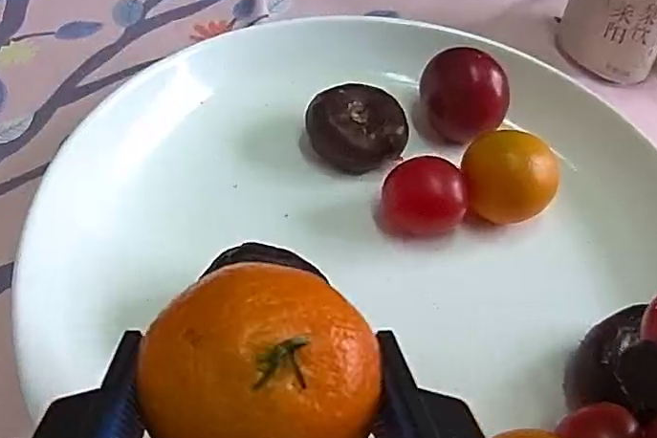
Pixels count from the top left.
Toward which side of the frame must the white plate at pixel (x=193, y=162) be moved to get to the dark fruit at pixel (x=358, y=127)? Say left or right.
right

Is the 6.1 centimeters finger gap too small to fit the dark fruit at pixel (x=358, y=127)? Answer yes or no.
no

